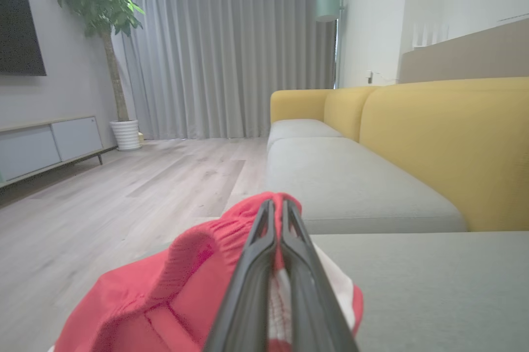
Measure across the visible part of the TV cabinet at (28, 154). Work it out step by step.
True span ~ 35.8 cm
Endpoints: (21, 125), (34, 174)
Apparent span = sqrt((34 - 21)**2 + (174 - 125)**2) = 51 px
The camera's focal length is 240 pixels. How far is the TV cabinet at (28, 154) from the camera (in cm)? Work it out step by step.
Distance from the camera = focal length * true span / apparent span = 240 * 35.8 / 51 = 168.5 cm
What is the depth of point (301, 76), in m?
3.526
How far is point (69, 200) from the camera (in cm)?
160.0
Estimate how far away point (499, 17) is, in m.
1.147
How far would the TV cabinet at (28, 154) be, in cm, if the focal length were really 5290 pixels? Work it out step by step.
Distance from the camera = focal length * true span / apparent span = 5290 * 35.8 / 51 = 3713.4 cm
